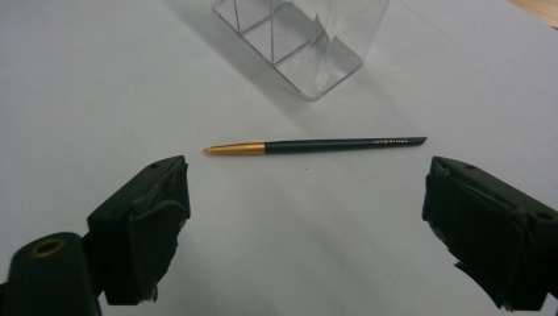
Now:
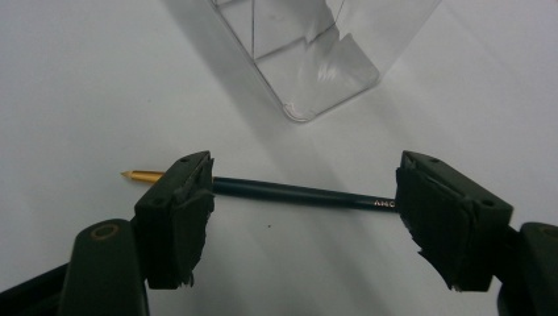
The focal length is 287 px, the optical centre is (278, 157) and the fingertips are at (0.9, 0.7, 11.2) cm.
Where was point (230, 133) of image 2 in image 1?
[266, 114]
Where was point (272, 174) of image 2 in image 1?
[302, 136]
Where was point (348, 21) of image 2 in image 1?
[333, 28]
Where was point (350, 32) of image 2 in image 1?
[336, 34]
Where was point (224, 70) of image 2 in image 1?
[252, 74]
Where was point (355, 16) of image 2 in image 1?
[338, 23]
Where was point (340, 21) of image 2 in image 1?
[328, 29]
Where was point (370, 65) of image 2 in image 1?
[353, 54]
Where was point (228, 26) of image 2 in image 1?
[250, 46]
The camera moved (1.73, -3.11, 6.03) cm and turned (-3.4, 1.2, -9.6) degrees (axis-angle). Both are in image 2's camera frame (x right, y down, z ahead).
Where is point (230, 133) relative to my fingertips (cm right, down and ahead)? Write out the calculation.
In image 1: (266, 114)
Lens distortion: small
Without the rotation = (266, 114) rotated by (3.4, -1.2, 9.6) degrees = (269, 95)
Parallax in x = 269 − 230 = 39 px
Pixels from centre = 269 − 278 = -9 px
Depth = (focal length × move right − pixels from centre × move ahead) ÷ parallax = (287 × 1.73 − (-9) × 6.03) ÷ 39 = (496.51 − (-54.27)) ÷ 39 = 550.78 ÷ 39 = 14.1 cm
Right of the camera = (x − centre x) × depth ÷ focal length = (230 − 278) × 14.1 ÷ 287 = -2.4 cm
Down from the camera = (y − centre y) × depth ÷ focal length = (133 − 157) × 14.1 ÷ 287 = -1.2 cm
Offset = (right, down, depth) − fingertips = (-2.4, -1.2, 14.1) − (0.9, 0.7, 11.2) = (-3.3, -1.9, 2.9) cm
Between the fingers? no
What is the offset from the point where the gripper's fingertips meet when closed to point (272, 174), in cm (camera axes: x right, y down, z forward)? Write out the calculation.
In image 1: (302, 136)
Lens distortion: small
Without the rotation = (302, 136) rotated by (3.4, -1.2, 9.6) degrees = (301, 123)
Parallax in y = 123 − 174 = -51 px
Pixels from centre = 123 − 157 = -34 px
Depth = (focal length × move down − pixels from centre × move ahead) ÷ parallax = (287 × (-3.11) − (-34) × 6.03) ÷ (-51) = (-892.57 − (-205.02)) ÷ (-51) = -687.55 ÷ (-51) = 13.5 cm
Right of the camera = (x − centre x) × depth ÷ focal length = (272 − 278) × 13.5 ÷ 287 = -0.3 cm
Down from the camera = (y − centre y) × depth ÷ focal length = (174 − 157) × 13.5 ÷ 287 = 0.8 cm
Offset = (right, down, depth) − fingertips = (-0.3, 0.8, 13.5) − (0.9, 0.7, 11.2) = (-1.2, 0.1, 2.3) cm
Between the fingers? no
